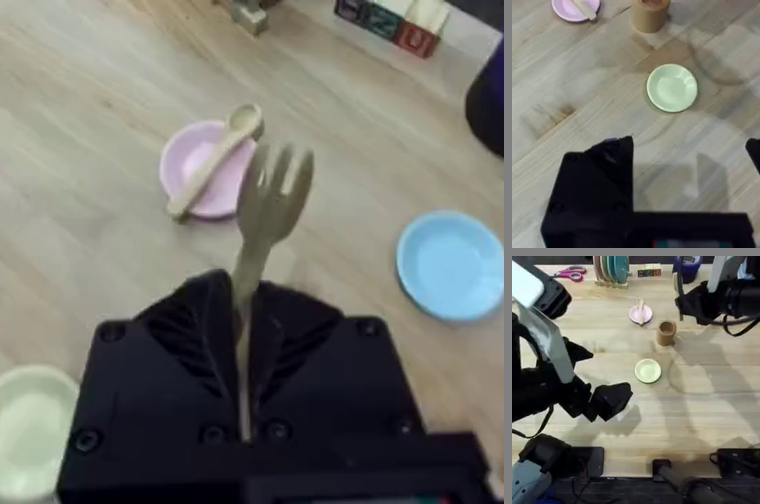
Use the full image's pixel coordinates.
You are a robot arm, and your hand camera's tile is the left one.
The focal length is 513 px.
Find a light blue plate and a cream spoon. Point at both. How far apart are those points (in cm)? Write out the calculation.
Light blue plate: pixel (452, 263), depth ~ 37.3 cm
Cream spoon: pixel (216, 160), depth ~ 38.8 cm
Offset across the image ~ 18.9 cm
Depth offset = 38.8 - 37.3 = 1.5 cm
Distance = sqrt(offset across the image**2 + depth offset**2) = sqrt(18.9**2 + 1.5**2) = 19.0 cm
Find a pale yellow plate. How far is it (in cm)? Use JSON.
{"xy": [24, 429], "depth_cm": 33.3}
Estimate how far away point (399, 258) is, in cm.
36.6
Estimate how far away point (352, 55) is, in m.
0.434
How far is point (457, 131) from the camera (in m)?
0.412
